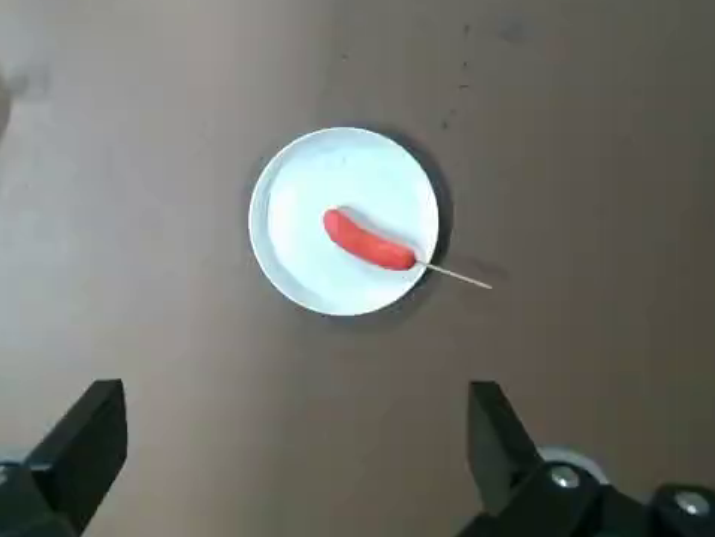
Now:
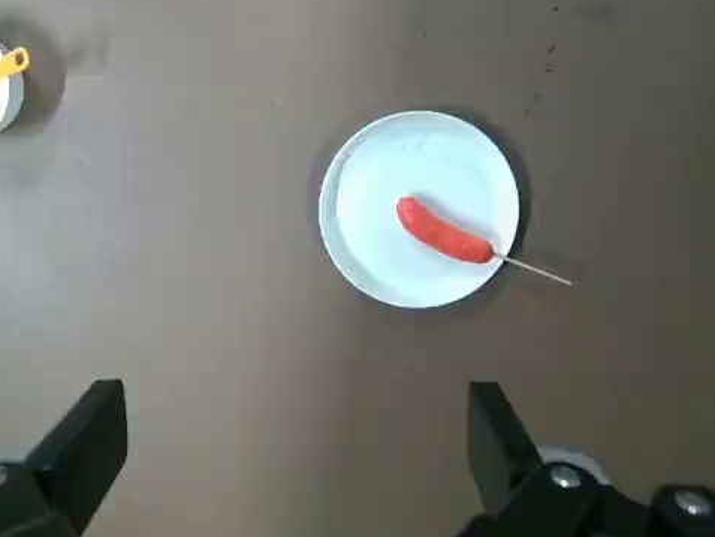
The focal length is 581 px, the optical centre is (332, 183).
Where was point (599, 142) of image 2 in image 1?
[512, 152]
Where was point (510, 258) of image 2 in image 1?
[433, 264]
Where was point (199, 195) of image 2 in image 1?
[138, 213]
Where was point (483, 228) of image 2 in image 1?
[406, 237]
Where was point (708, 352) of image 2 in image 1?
[628, 350]
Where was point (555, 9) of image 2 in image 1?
[465, 29]
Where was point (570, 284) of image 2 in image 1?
[490, 288]
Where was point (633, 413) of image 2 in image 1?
[560, 412]
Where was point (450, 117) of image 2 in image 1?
[371, 133]
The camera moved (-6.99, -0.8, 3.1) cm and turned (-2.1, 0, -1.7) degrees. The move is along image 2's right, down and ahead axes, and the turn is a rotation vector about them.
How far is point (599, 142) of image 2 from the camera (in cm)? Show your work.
In image 1: (512, 152)
Lens distortion: small
With the camera's turn undone = (512, 152) rotated by (2.1, 0, 1.7) degrees = (514, 136)
Parallax in x = 514 - 599 = -85 px
Pixels from centre = 514 - 332 = 182 px
Depth = (focal length × move right - pixels from centre × move ahead) / parallax = (581 × (-6.99) - 182 × 3.1) / (-85) = (-4061.19 - 564.2) / (-85) = -4625.39 / (-85) = 54.4 cm
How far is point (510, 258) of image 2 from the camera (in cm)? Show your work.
In image 1: (433, 264)
Lens distortion: small
With the camera's turn undone = (433, 264) rotated by (2.1, 0, 1.7) degrees = (430, 245)
Parallax in x = 430 - 510 = -80 px
Pixels from centre = 430 - 332 = 98 px
Depth = (focal length × move right - pixels from centre × move ahead) / parallax = (581 × (-6.99) - 98 × 3.1) / (-80) = (-4061.19 - 303.8) / (-80) = -4364.99 / (-80) = 54.6 cm
